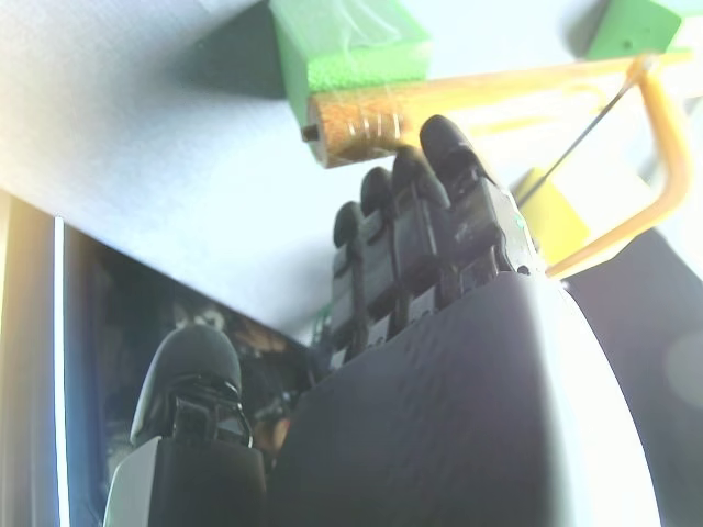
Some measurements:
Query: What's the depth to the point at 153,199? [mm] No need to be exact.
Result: around 251 mm
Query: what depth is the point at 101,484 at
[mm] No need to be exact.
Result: around 421 mm
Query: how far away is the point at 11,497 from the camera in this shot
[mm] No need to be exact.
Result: around 332 mm
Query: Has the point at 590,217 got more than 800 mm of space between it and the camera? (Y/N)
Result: N
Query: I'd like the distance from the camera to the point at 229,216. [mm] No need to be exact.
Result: around 292 mm
